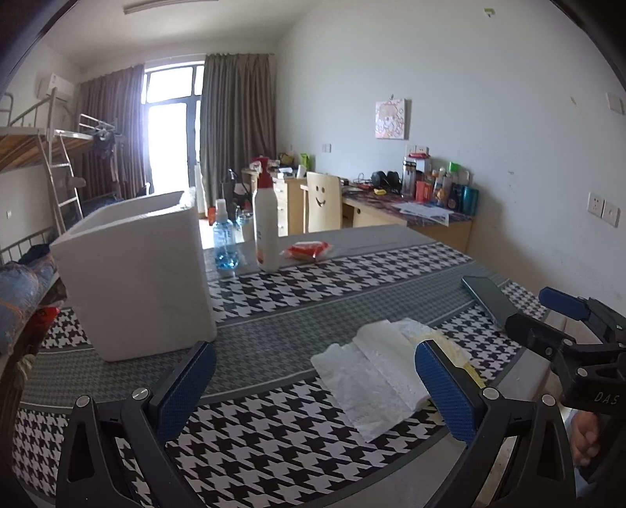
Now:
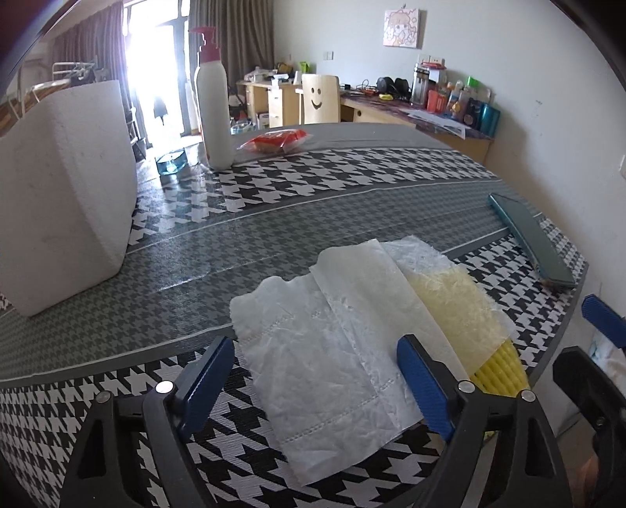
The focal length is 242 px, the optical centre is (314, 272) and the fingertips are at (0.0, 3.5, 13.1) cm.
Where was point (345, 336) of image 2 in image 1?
[377, 370]
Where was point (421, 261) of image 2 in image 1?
[413, 330]
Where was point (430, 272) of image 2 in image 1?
[418, 336]
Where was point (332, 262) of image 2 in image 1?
[365, 332]
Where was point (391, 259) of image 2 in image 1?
[397, 330]
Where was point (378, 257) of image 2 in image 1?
[390, 328]
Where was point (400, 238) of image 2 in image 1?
[400, 319]
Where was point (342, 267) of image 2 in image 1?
[372, 334]
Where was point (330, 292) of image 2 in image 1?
[366, 349]
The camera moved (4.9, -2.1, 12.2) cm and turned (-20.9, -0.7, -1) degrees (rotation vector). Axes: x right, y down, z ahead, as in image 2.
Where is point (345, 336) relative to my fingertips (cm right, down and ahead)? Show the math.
Match in image 1: (377, 370)
Lens distortion: too large to triangulate
Estimated depth ≈ 12.3 cm
Right of the camera = (x - centre x) · depth / focal length = (345 - 314) · 12.3 / 242 = 1.6 cm
Down from the camera = (y - centre y) · depth / focal length = (336 - 272) · 12.3 / 242 = 3.3 cm
Offset = (right, down, depth) - fingertips = (1.6, 3.3, 12.3) - (0.0, 3.5, 13.1) = (1.6, -0.2, -0.8) cm
If I closed now, would that point be between the fingertips? yes
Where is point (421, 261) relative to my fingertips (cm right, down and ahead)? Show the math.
Match in image 1: (413, 330)
Lens distortion: too large to triangulate
Estimated depth ≈ 15.6 cm
Right of the camera ≈ 7.4 cm
Down from the camera ≈ -0.7 cm
Offset = (right, down, depth) - fingertips = (7.4, -0.7, 15.6) - (0.0, 3.5, 13.1) = (7.4, -4.2, 2.5) cm
If I closed now, would that point be between the fingertips? no
